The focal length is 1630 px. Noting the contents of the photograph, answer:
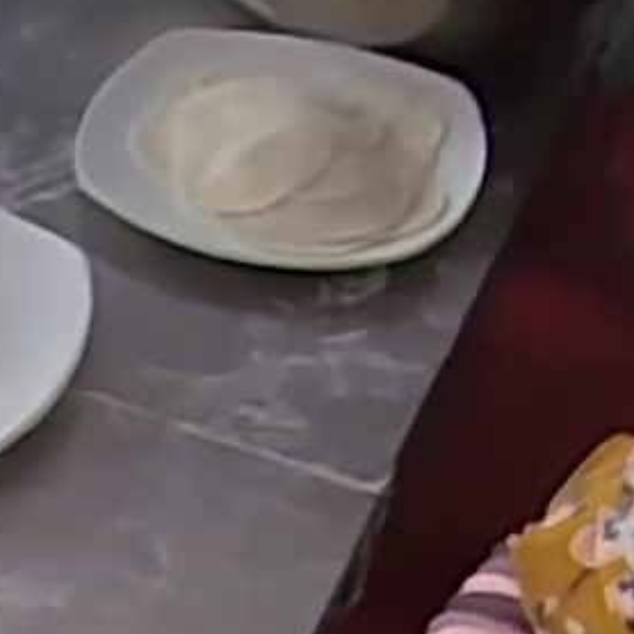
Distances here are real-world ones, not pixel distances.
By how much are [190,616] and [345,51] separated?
37.0 cm

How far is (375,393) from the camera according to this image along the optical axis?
672mm

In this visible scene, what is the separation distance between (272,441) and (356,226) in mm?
123

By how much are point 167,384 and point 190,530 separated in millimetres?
80

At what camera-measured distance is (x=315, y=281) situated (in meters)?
0.713

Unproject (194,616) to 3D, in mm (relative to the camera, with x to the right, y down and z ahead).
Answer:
(-43, 105, 567)

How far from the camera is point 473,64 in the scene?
0.861 m

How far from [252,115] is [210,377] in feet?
0.538

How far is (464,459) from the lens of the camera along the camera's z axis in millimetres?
858

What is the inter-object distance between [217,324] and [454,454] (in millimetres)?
210

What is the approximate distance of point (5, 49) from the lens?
84.4 centimetres

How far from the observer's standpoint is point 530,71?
2.911ft

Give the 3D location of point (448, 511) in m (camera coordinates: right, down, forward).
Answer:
(0.069, 0.103, 0.868)

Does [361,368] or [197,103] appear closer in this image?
[361,368]

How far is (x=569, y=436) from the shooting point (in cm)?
88.5

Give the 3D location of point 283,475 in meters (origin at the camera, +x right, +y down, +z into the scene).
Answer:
(-0.013, 0.061, 0.626)

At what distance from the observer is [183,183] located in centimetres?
75.4

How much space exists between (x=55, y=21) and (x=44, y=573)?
1.287ft

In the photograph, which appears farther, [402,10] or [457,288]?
[402,10]

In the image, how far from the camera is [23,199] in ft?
2.483
